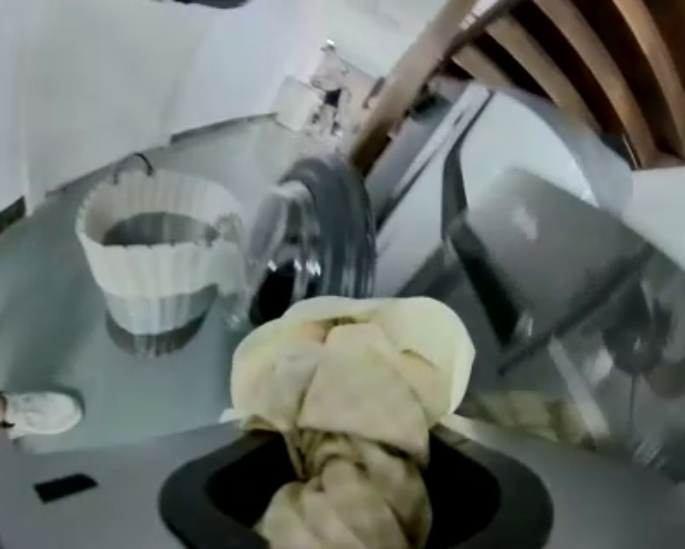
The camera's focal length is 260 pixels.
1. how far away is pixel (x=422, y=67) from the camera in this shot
46.4 inches
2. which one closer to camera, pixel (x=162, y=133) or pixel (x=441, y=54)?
pixel (x=441, y=54)
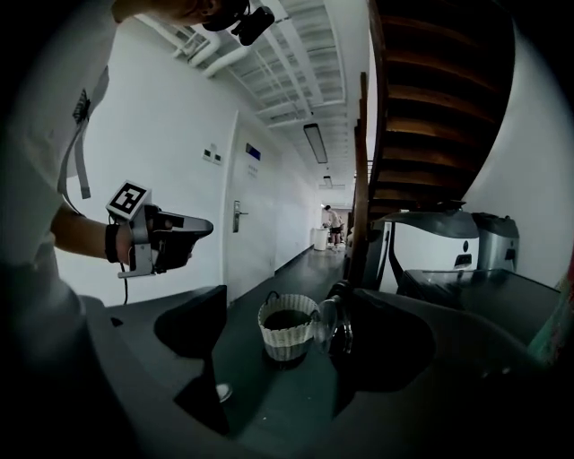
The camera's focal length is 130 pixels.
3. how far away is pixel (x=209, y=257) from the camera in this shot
42.6 inches
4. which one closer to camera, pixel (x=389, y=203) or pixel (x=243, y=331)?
pixel (x=243, y=331)
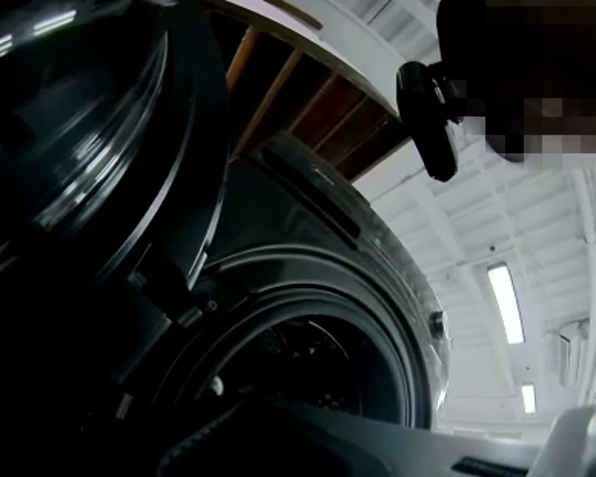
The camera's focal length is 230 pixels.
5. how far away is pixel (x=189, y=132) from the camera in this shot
5.6 inches
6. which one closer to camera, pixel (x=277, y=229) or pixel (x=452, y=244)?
pixel (x=277, y=229)
